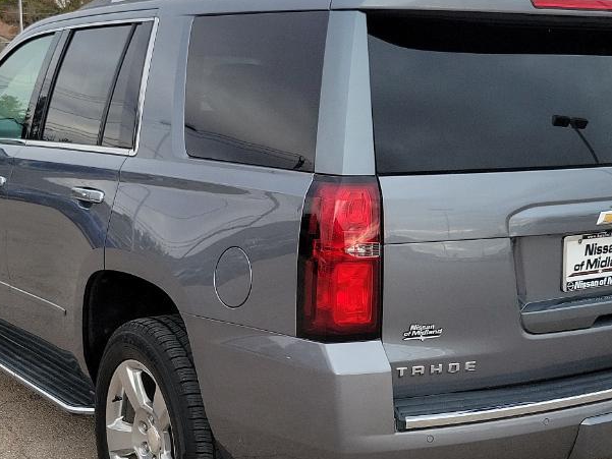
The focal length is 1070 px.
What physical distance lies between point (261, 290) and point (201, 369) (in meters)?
0.39

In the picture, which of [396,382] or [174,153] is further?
[174,153]

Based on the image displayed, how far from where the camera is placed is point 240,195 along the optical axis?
10.3ft

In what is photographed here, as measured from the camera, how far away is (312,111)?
299cm

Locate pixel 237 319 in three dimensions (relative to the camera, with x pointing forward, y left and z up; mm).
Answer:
(3084, 196, -257)

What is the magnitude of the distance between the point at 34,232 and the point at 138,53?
0.91 m

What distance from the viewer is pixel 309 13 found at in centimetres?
311

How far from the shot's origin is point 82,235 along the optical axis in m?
3.89

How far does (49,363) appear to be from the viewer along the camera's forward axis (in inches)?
179

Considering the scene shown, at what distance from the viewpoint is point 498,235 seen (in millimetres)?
2975

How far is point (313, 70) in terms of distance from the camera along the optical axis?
9.94 ft

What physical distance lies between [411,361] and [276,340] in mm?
378

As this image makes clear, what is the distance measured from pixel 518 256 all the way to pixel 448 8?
73 cm

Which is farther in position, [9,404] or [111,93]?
[9,404]

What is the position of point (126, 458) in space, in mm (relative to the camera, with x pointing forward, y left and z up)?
(3795, 632, -808)

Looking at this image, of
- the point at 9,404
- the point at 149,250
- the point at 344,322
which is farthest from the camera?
the point at 9,404

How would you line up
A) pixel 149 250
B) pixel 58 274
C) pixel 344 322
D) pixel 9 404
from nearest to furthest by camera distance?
pixel 344 322, pixel 149 250, pixel 58 274, pixel 9 404

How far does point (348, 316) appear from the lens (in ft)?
9.38

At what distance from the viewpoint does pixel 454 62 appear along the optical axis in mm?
3074

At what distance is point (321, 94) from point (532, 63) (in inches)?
27.0

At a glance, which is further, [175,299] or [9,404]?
[9,404]

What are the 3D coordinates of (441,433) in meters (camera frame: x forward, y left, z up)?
(2.88, -0.36, -0.55)

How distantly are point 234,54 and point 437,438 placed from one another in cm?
135
